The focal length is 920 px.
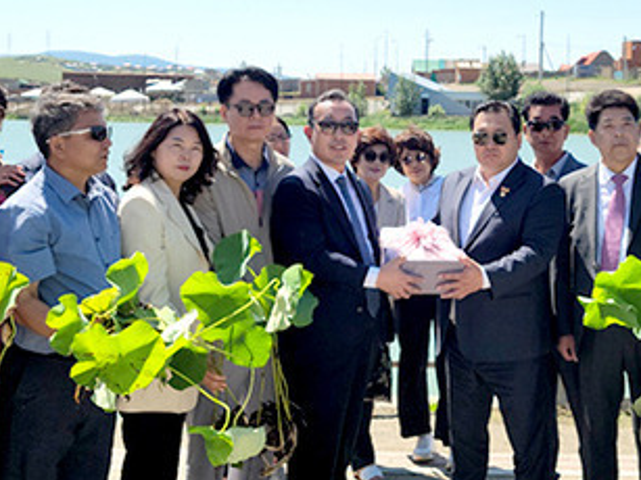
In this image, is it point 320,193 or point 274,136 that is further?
point 274,136

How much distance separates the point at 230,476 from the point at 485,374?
1.08 metres

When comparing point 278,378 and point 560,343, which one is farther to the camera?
point 560,343

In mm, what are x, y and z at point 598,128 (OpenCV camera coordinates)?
(1088, -439, 3506)

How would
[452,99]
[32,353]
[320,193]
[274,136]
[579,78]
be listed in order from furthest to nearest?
[579,78], [452,99], [274,136], [320,193], [32,353]

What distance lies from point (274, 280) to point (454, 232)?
132 cm

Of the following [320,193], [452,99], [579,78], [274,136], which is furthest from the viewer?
[579,78]

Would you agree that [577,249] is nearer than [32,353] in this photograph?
No

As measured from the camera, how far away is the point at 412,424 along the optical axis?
15.4ft

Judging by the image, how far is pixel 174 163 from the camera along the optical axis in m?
3.15

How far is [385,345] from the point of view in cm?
441

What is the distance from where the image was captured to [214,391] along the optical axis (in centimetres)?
286

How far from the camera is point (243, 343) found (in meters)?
2.36

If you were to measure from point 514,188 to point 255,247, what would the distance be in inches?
48.6

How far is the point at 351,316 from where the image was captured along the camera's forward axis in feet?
10.7

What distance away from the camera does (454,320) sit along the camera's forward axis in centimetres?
354

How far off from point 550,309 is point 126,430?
1.64m

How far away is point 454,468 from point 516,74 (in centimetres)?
4676

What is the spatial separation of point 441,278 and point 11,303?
1.41 metres

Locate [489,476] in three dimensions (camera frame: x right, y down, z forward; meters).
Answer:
(0.80, 1.11, 4.26)

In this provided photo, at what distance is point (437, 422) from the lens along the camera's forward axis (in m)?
4.77

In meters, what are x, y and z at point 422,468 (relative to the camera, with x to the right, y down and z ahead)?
(0.50, 1.12, 4.48)

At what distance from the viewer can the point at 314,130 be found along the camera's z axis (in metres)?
3.42
